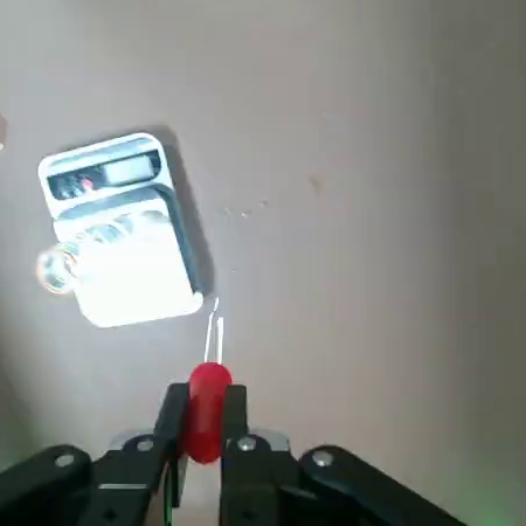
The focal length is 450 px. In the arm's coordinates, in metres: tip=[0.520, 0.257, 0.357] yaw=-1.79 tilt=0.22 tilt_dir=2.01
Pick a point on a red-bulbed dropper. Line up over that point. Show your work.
Red-bulbed dropper: pixel (208, 412)
Going straight down, the gripper lands at: (209, 405)
Gap right in the image ≈ 0.004 m
Gap up in the image ≈ 0.008 m
Image right, in the arm's axes = (cos(yaw), sin(yaw)) = (cos(-1.79), sin(-1.79)) = (-0.217, -0.976)
Image up, in the arm's axes = (-sin(yaw), cos(yaw)) = (0.976, -0.217)
Move = gap right × image right + gap up × image up = 0.004 × (-0.217, -0.976) + 0.008 × (0.976, -0.217) = (0.007, -0.006) m
Target = tip + move = (0.520, 0.257) + (0.007, -0.006) = (0.527, 0.251) m
Length of the move = √(0.007² + (-0.006)²) = 0.009 m
Lined up before moving (within 0.02 m)? 0.009 < 0.02, so yes
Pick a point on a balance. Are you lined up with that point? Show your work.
Balance: pixel (132, 281)
Going straight down, the gripper lands at: (209, 405)
Gap right in the image ≈ -0.166 m
Gap up in the image ≈ -0.070 m (as if seen from straight overhead; perspective puts the point's pixel above the landing spot)
Image right, in the arm's axes = (cos(yaw), sin(yaw)) = (cos(-1.79), sin(-1.79)) = (-0.217, -0.976)
Image up, in the arm's axes = (-sin(yaw), cos(yaw)) = (0.976, -0.217)
Move = gap right × image right + gap up × image up = -0.166 × (-0.217, -0.976) + (-0.070) × (0.976, -0.217) = (-0.032, 0.177) m
Target = tip + move = (0.520, 0.257) + (-0.032, 0.177) = (0.488, 0.434) m
Length of the move = √((-0.032)² + 0.177²) = 0.180 m
Lined up (within 0.02 m)? 0.180 ≥ 0.02, so no
